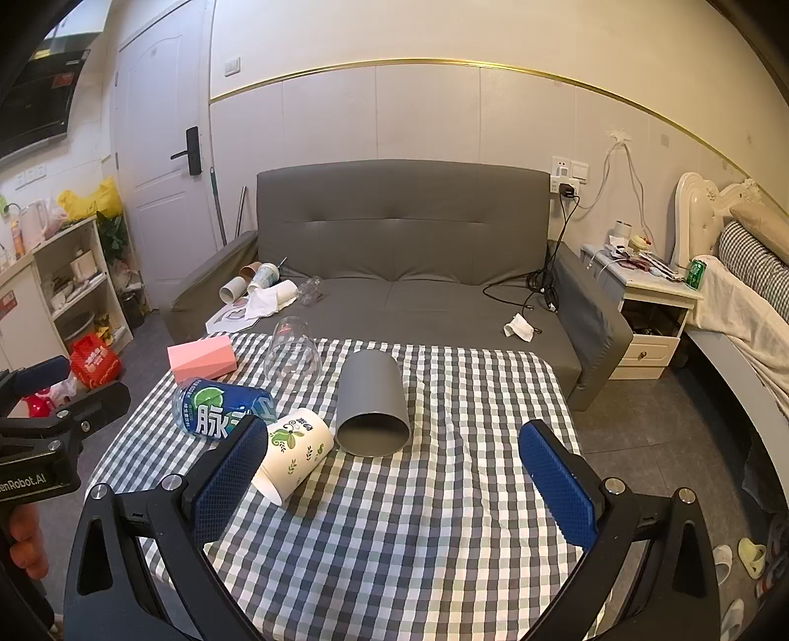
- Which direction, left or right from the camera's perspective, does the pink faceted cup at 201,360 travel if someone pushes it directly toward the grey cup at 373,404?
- right
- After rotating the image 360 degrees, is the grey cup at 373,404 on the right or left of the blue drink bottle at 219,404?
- right
